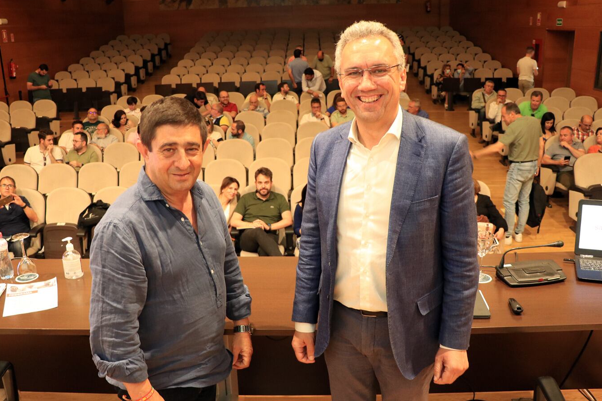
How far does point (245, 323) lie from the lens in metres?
1.91

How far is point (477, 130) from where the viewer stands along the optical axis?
9588mm

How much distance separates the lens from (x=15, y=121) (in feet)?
28.5

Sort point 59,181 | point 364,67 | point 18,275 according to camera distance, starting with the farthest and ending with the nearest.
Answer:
point 59,181, point 18,275, point 364,67

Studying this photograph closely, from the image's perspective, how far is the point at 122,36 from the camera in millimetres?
16539

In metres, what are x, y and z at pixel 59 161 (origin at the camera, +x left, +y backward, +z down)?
(2.81, -6.26, -0.46)

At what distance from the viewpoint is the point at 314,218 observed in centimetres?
172

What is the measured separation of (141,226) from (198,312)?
33 centimetres

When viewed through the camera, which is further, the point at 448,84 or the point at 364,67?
the point at 448,84

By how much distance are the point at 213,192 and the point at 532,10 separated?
1185cm

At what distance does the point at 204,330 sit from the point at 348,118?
6.16 metres

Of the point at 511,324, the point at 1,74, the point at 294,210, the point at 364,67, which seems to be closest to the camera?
the point at 364,67

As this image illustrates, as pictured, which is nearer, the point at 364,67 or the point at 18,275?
the point at 364,67

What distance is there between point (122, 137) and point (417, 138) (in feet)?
20.0

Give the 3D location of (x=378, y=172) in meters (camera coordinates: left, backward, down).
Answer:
(-0.23, -1.59, -0.08)

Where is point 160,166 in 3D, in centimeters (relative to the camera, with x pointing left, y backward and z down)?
(41, -157, -10)

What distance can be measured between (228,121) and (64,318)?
5.61m

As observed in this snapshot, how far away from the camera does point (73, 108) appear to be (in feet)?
36.1

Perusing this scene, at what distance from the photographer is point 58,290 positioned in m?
2.31

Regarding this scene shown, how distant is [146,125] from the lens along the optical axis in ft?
5.14

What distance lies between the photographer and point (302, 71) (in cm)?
1009

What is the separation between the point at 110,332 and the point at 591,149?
619cm

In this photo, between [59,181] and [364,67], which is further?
[59,181]
